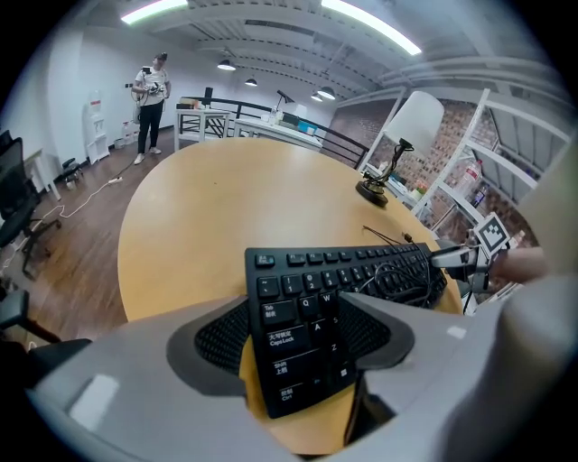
Query: Which lies at a shorter distance from the camera: the keyboard @ (343, 270) or the spot at pixel (396, 318)?
Result: That would be the spot at pixel (396, 318).
Query: camera distance: the spot at pixel (199, 261) less than the spot at pixel (243, 191)? (Y/N)
Result: Y.
Query: For this image, determine the depth of the spot at pixel (291, 324). (in inches) Round it.
Result: Looks like 4 inches.
Query: So is the spot at pixel (273, 205) further from the camera than 12 inches, would you say? (Y/N)
Result: N.
Query: What's the camera depth reading for the spot at pixel (284, 278), in inches? Round it.
Result: The camera is 4 inches from the spot at pixel (284, 278).
Query: is the spot at pixel (272, 168) further away than 8 inches from cam
(Y/N)
Result: Y.
